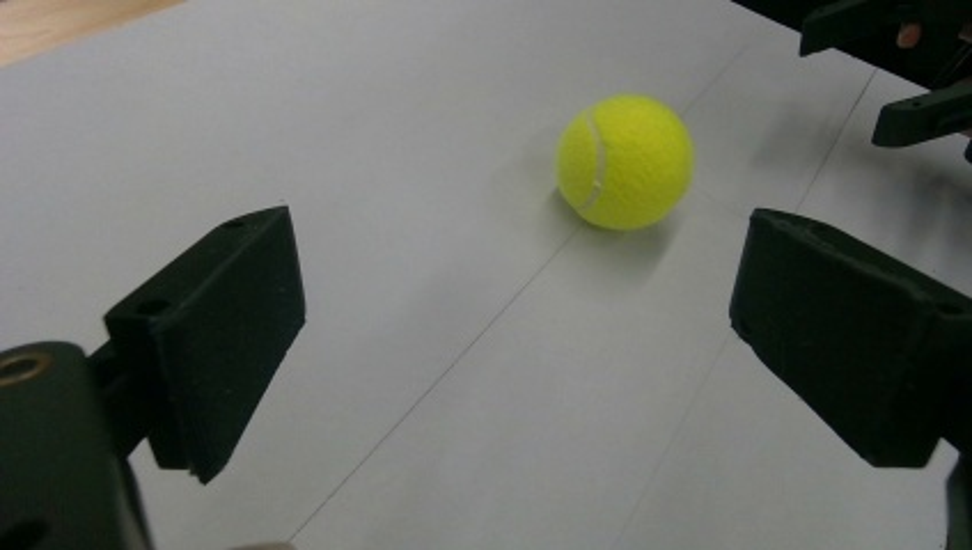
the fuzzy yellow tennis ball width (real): 61 mm.
